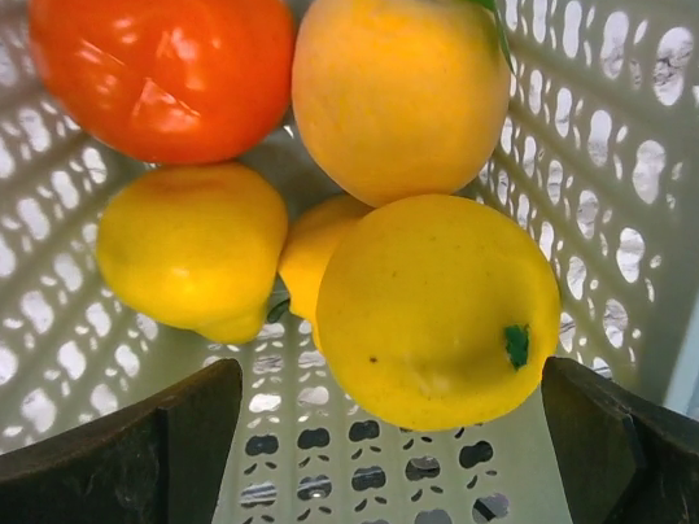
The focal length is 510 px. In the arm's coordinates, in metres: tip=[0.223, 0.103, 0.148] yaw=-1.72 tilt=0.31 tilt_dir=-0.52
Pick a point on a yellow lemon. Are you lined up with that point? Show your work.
Yellow lemon: pixel (438, 309)
Going straight down, the gripper lands at: (391, 367)
Offset right in the picture ~ 0.015 m
Offset up in the picture ~ 0.017 m
Picture right, in the arm's axes = (cos(yaw), sin(yaw)) = (cos(-1.72), sin(-1.72)) = (-0.149, -0.989)
Picture up, in the arm's axes = (-sin(yaw), cos(yaw)) = (0.989, -0.149)
Move = offset right * picture right + offset up * picture up = 0.015 * (-0.149, -0.989) + 0.017 * (0.989, -0.149) = (0.015, -0.017) m
New position = tip + move = (0.223, 0.103) + (0.015, -0.017) = (0.238, 0.086) m
Length of the move = sqrt(0.015**2 + (-0.017)**2) = 0.023 m
Lined up (within 0.02 m)? 0.023 >= 0.02, so no
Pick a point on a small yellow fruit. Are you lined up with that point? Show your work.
Small yellow fruit: pixel (192, 244)
Going straight down, the gripper lands at: (391, 367)
Offset right in the picture ~ -0.065 m
Offset up in the picture ~ 0.015 m
Picture right, in the arm's axes = (cos(yaw), sin(yaw)) = (cos(-1.72), sin(-1.72)) = (-0.149, -0.989)
Picture up, in the arm's axes = (-sin(yaw), cos(yaw)) = (0.989, -0.149)
Move = offset right * picture right + offset up * picture up = -0.065 * (-0.149, -0.989) + 0.015 * (0.989, -0.149) = (0.025, 0.062) m
New position = tip + move = (0.223, 0.103) + (0.025, 0.062) = (0.248, 0.165) m
Length of the move = sqrt(0.025**2 + 0.062**2) = 0.067 m
Lined up (within 0.02 m)? 0.067 >= 0.02, so no
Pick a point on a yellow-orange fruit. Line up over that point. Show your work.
Yellow-orange fruit: pixel (400, 88)
Going straight down, the gripper lands at: (391, 367)
Offset right in the picture ~ 0.009 m
Offset up in the picture ~ 0.066 m
Picture right, in the arm's axes = (cos(yaw), sin(yaw)) = (cos(-1.72), sin(-1.72)) = (-0.149, -0.989)
Picture up, in the arm's axes = (-sin(yaw), cos(yaw)) = (0.989, -0.149)
Move = offset right * picture right + offset up * picture up = 0.009 * (-0.149, -0.989) + 0.066 * (0.989, -0.149) = (0.064, -0.019) m
New position = tip + move = (0.223, 0.103) + (0.064, -0.019) = (0.287, 0.084) m
Length of the move = sqrt(0.064**2 + (-0.019)**2) = 0.067 m
Lined up before the move (within 0.02 m)? 0.067 >= 0.02, so no
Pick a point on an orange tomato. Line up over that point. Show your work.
Orange tomato: pixel (160, 69)
Going straight down, the gripper lands at: (391, 367)
Offset right in the picture ~ -0.065 m
Offset up in the picture ~ 0.070 m
Picture right, in the arm's axes = (cos(yaw), sin(yaw)) = (cos(-1.72), sin(-1.72)) = (-0.149, -0.989)
Picture up, in the arm's axes = (-sin(yaw), cos(yaw)) = (0.989, -0.149)
Move = offset right * picture right + offset up * picture up = -0.065 * (-0.149, -0.989) + 0.070 * (0.989, -0.149) = (0.079, 0.054) m
New position = tip + move = (0.223, 0.103) + (0.079, 0.054) = (0.302, 0.157) m
Length of the move = sqrt(0.079**2 + 0.054**2) = 0.096 m
Lined up before the move (within 0.02 m)? 0.096 >= 0.02, so no
